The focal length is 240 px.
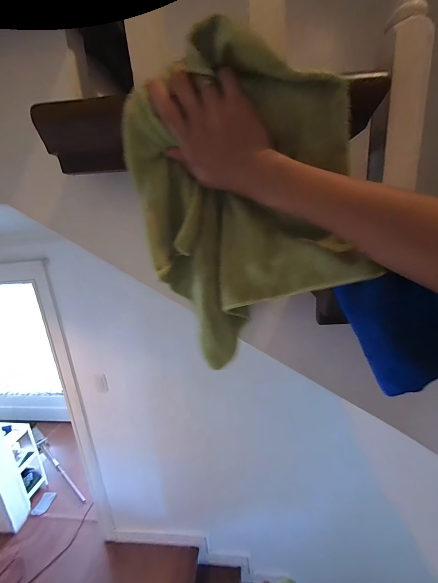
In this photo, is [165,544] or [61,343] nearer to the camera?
[61,343]

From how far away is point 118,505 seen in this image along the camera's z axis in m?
1.837

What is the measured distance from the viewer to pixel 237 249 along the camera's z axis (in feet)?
1.018

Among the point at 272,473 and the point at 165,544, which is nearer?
the point at 165,544

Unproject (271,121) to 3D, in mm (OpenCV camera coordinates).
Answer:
(52, -168, 240)

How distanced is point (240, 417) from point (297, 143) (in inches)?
97.90

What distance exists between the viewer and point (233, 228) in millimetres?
309

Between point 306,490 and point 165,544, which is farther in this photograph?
point 306,490

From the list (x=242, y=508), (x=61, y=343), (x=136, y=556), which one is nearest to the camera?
(x=61, y=343)

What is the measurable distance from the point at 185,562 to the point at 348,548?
1258mm

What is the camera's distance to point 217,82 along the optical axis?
0.223 meters

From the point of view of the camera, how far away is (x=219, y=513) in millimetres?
1971

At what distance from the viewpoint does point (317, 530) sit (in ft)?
6.501

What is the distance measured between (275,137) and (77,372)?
1.781 metres

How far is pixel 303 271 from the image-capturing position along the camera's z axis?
0.271 metres

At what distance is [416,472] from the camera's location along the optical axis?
515 millimetres

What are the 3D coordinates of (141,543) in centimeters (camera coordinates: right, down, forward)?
(-57.7, 187.2, 180.0)

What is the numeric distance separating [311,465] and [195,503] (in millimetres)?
1035

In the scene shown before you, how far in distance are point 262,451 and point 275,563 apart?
723 millimetres

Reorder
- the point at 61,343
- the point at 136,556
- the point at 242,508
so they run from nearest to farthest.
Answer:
the point at 61,343 → the point at 136,556 → the point at 242,508

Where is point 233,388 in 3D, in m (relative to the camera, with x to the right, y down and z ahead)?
(0.142, 0.941, 2.341)

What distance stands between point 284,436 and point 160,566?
131.6 cm

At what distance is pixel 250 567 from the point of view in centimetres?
184.0
